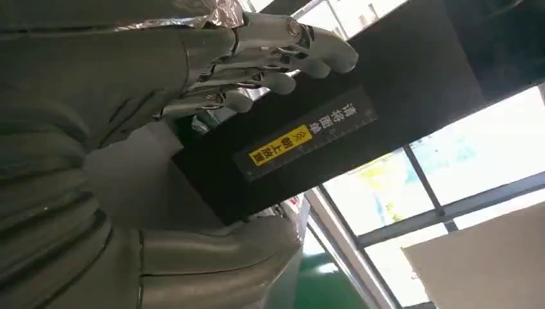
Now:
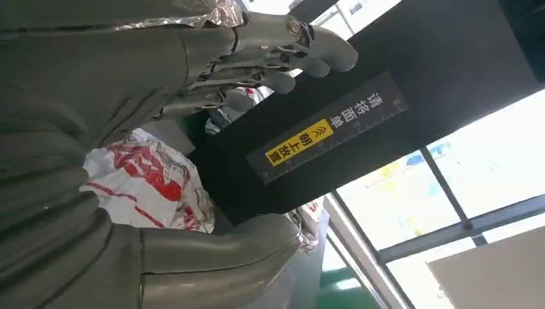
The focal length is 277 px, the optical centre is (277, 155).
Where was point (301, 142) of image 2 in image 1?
[283, 145]
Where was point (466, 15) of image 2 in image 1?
[429, 40]
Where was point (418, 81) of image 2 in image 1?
[387, 95]
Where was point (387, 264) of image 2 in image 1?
[366, 249]
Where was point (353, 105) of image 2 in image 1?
[329, 113]
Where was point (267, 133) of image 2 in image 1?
[251, 136]
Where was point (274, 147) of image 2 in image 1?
[257, 149]
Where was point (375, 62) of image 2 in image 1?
[349, 76]
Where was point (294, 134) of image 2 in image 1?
[277, 138]
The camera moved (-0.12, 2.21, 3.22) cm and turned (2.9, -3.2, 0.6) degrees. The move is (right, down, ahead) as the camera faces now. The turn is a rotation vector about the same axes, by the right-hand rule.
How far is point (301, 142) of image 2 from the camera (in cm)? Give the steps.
Same point in image 1: (283, 145)
Lens distortion: small
Without the rotation = (283, 145) rotated by (-2.9, 3.2, -0.6) degrees = (298, 159)
Parallax in y = 159 − 142 = 17 px
Pixels from centre = 159 − 155 = 4 px
Depth = (focal length × move down − pixels from centre × move ahead) ÷ parallax = (277 × 2.21 − 4 × 3.22) ÷ 17 = (612.17 − 12.88) ÷ 17 = 599.29 ÷ 17 = 35.3 cm
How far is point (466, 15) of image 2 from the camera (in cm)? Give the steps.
Same point in image 1: (429, 40)
Lens distortion: small
Without the rotation = (429, 40) rotated by (-2.9, 3.2, -0.6) degrees = (445, 51)
Parallax in y = 51 − 15 = 36 px
Pixels from centre = 51 − 155 = -104 px
Depth = (focal length × move down − pixels from centre × move ahead) ÷ parallax = (277 × 2.21 − (-104) × 3.22) ÷ 36 = (612.17 − (-334.88)) ÷ 36 = 947.05 ÷ 36 = 26.3 cm
